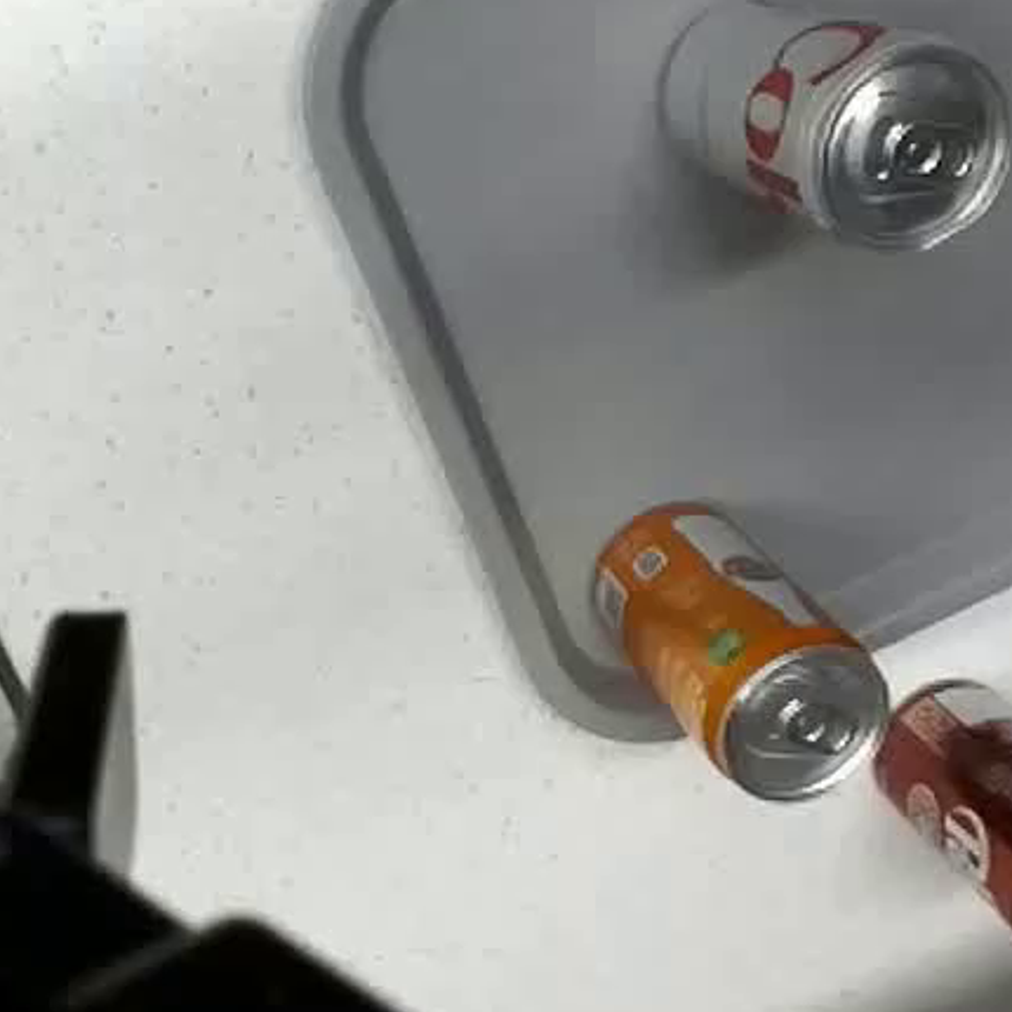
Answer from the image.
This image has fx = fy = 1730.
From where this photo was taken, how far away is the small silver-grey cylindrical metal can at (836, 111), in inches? That's 18 in.
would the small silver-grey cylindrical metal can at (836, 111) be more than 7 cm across no
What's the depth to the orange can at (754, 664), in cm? Maybe 51 cm.
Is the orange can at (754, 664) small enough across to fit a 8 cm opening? yes
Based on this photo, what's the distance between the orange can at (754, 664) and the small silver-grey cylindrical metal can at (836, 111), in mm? ~162 mm
